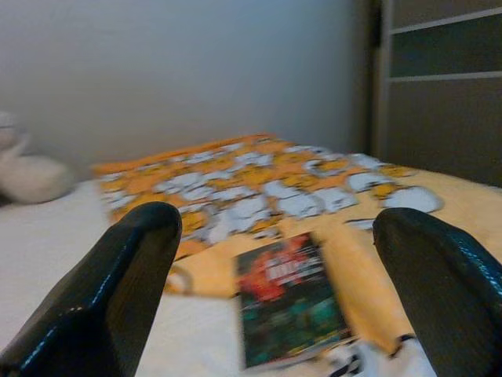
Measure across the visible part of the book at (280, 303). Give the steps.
Physical span: about 12.8 cm
Edges: (241, 317), (331, 287)
Apparent span = sqrt((331 - 241)^2 + (317 - 287)^2) = 95 px
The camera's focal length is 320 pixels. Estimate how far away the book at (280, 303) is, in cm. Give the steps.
Distance = focal length * physical span / apparent span = 320 * 12.8 / 95 = 43.1 cm
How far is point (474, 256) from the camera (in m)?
0.068
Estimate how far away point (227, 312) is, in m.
0.460
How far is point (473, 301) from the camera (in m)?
0.063
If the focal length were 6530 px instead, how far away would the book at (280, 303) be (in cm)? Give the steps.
Distance = focal length * physical span / apparent span = 6530 * 12.8 / 95 = 879.8 cm
